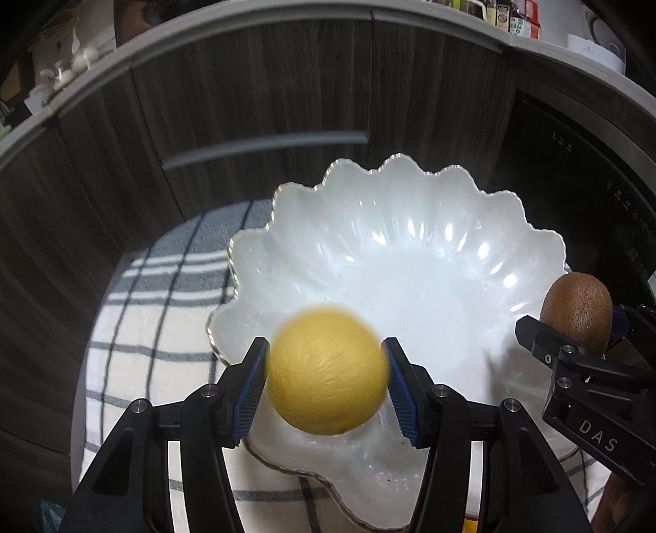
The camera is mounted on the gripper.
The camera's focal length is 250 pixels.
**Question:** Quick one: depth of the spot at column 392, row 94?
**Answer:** 18.3 inches

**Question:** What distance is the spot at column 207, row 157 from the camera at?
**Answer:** 22.2 inches

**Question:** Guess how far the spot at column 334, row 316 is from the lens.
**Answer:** 3.5 inches

